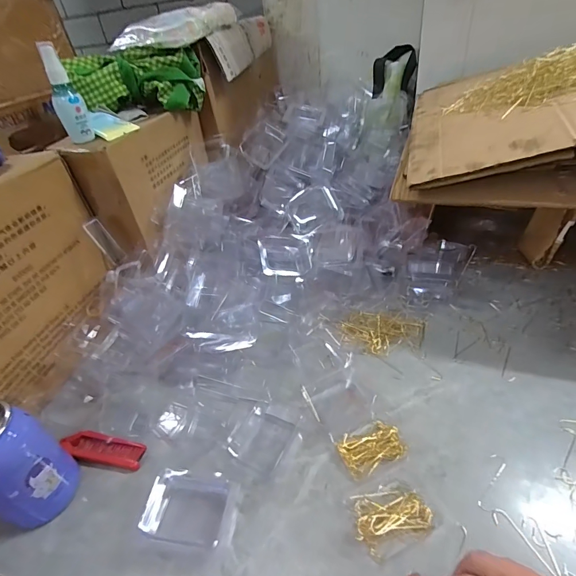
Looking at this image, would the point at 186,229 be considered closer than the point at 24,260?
No

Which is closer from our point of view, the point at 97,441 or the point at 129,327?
the point at 97,441

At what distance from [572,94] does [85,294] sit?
73.1 centimetres

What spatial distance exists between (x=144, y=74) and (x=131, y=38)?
6.4cm

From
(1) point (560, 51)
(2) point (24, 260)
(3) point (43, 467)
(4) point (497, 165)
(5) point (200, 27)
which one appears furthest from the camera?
(5) point (200, 27)

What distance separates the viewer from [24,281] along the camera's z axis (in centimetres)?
47.3

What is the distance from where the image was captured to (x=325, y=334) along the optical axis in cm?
54.0

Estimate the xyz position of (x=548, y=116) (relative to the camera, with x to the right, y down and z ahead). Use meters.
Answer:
(0.321, -0.211, 0.447)

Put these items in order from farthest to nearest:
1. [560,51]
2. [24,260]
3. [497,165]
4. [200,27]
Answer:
[200,27] > [560,51] > [24,260] > [497,165]

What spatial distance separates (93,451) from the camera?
0.439 m

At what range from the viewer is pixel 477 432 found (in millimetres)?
407

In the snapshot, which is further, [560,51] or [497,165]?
[560,51]

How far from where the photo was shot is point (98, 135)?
0.552 meters

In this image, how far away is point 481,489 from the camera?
14.18 inches

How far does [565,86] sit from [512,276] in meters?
0.282

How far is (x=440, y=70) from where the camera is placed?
2.445 feet

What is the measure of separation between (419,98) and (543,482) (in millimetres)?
636

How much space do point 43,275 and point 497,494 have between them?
0.600 metres

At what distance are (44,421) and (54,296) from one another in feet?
0.555

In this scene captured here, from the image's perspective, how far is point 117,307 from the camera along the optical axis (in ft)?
1.747

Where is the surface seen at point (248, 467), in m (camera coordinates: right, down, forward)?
(-0.045, 0.201, 0.407)

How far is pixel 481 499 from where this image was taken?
0.354 metres

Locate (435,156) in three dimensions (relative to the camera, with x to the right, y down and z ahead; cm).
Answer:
(19.9, -17.7, 48.9)
